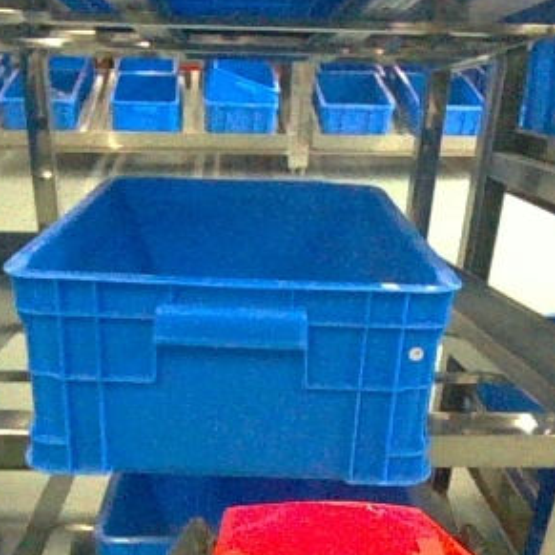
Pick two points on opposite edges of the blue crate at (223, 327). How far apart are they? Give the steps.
Real size ≈ 29.8 cm
Edges: (25, 320), (439, 336)
Size in the image = √((439 - 25)² + (336 - 320)²) = 414 px
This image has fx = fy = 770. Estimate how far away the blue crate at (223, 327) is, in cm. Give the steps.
Depth = focal length · real size / size in the image = 770 · 29.8 / 414 = 55.4 cm
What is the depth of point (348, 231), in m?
0.922
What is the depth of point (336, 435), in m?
0.582
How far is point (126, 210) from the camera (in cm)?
90.9
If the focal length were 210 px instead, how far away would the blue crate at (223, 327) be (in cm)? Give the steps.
Depth = focal length · real size / size in the image = 210 · 29.8 / 414 = 15.1 cm
